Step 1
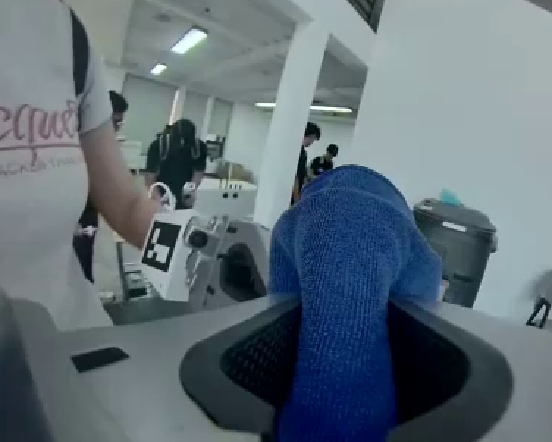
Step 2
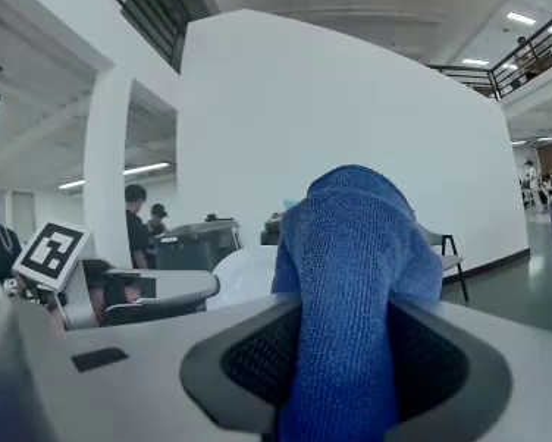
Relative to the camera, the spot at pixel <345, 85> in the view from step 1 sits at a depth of 10.7 feet.
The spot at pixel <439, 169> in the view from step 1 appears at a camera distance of 5.0 feet.
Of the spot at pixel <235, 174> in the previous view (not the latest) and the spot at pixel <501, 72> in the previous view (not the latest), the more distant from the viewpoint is the spot at pixel <235, 174> in the previous view (not the latest).
